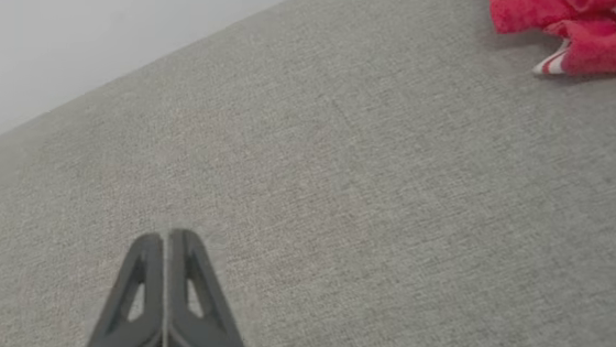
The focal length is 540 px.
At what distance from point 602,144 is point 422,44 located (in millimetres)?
112

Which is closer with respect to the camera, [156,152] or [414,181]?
[414,181]

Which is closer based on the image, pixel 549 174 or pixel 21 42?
pixel 549 174

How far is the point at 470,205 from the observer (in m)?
0.232

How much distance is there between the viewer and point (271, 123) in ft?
0.991

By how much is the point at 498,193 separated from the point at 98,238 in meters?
0.182

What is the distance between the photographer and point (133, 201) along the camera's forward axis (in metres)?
0.285

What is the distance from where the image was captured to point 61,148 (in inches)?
14.10

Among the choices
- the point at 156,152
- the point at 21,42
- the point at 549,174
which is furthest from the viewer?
the point at 21,42

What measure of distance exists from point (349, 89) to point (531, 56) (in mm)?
83

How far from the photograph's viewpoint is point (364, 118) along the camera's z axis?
28.5cm

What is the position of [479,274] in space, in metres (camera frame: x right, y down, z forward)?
(0.056, 0.035, 0.211)

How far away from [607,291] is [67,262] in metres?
0.221

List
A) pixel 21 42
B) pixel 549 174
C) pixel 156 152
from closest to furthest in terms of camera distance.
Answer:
1. pixel 549 174
2. pixel 156 152
3. pixel 21 42

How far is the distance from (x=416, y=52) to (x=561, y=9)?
69 millimetres

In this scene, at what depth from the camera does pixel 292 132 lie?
292mm

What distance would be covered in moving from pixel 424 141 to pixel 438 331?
9.2 cm

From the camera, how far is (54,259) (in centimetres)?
26.7

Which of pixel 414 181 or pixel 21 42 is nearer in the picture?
pixel 414 181

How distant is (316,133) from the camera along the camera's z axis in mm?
285

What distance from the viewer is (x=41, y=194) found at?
12.53 inches

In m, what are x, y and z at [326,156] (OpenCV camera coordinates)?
(0.007, -0.007, 0.271)

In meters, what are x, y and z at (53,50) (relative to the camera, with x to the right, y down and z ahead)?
(-0.290, -0.143, 0.580)
